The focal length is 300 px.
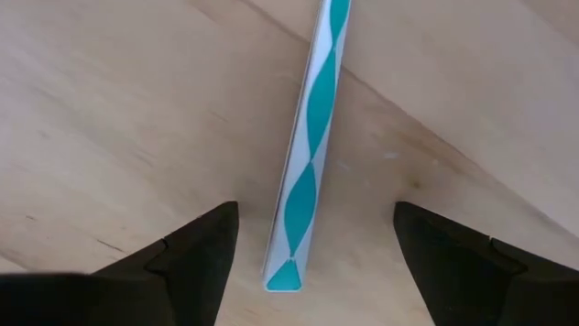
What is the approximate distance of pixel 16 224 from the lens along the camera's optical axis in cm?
11.9

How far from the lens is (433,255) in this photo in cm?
8.2

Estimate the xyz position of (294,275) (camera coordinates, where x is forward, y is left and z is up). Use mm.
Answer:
(105, -2, -40)

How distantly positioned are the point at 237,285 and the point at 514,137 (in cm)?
11.7

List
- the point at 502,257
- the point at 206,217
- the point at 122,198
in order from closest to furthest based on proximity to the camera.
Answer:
the point at 502,257
the point at 206,217
the point at 122,198

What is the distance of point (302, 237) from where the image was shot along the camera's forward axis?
4.06 inches

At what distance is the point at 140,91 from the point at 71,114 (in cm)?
2.8

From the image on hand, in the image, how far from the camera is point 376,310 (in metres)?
0.12

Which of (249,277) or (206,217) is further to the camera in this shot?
(249,277)

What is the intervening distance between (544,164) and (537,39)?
42 millimetres

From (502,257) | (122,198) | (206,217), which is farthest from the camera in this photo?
(122,198)

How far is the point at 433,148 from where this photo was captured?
103 mm

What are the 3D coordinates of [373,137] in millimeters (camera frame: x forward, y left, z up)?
(103, -29, 9)

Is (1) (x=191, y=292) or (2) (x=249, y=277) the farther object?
(2) (x=249, y=277)

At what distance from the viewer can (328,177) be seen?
10.7 cm

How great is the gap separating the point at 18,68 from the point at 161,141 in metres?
0.05

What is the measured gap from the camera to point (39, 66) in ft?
0.34

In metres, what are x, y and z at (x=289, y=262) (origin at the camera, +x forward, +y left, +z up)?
(0.104, 0.000, -0.035)

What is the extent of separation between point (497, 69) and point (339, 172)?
0.06 meters

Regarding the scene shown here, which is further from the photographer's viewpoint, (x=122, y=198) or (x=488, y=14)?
(x=122, y=198)

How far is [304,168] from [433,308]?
0.06 metres

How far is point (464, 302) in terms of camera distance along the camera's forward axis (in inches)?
2.76

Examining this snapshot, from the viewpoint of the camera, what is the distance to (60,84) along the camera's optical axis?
0.341 ft
